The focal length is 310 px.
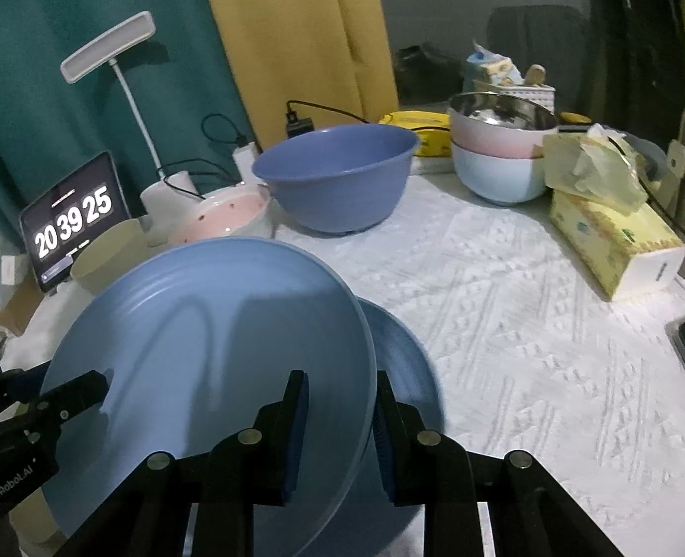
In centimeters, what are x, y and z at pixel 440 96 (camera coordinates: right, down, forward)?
(22.9, -43.1, 60.5)

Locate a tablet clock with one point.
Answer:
(75, 217)

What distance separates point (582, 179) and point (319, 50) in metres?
0.354

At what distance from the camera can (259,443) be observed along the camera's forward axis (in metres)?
0.070

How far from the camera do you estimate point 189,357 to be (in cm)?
15.6

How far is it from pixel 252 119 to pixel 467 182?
317mm

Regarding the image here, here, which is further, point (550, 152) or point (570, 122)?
point (570, 122)

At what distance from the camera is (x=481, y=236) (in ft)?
0.864

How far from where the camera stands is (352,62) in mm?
355

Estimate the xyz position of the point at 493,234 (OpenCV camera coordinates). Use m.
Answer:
(0.141, -0.042, 0.261)

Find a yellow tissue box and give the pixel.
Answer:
(610, 242)

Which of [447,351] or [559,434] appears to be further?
[447,351]

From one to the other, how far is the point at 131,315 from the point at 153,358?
3.6 centimetres

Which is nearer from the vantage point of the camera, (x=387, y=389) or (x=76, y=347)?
(x=387, y=389)

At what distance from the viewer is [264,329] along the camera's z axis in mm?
160

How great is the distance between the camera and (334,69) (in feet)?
1.182

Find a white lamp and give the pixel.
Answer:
[111, 46]

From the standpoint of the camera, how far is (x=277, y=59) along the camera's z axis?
0.338m

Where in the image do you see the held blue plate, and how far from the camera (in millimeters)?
[212,351], 158 millimeters

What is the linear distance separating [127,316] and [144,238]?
0.210m

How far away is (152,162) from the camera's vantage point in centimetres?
41.9
